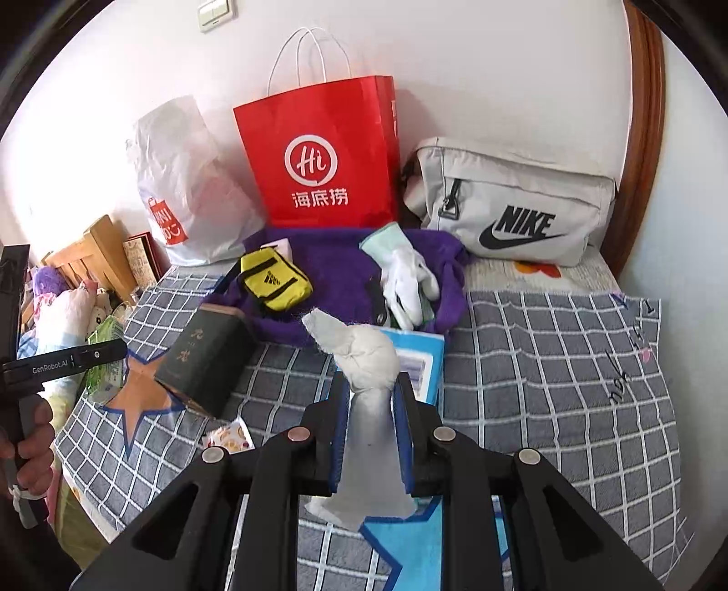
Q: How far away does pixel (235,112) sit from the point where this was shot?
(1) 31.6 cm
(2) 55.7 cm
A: (1)
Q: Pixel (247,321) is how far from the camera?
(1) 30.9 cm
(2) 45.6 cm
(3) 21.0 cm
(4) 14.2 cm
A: (1)
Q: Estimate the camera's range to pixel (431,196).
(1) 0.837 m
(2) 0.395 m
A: (2)
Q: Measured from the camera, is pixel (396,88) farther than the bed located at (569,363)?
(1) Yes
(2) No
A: (1)
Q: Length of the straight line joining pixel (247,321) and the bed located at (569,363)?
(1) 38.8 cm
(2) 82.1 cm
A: (1)
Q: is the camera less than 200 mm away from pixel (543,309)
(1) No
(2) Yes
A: (1)
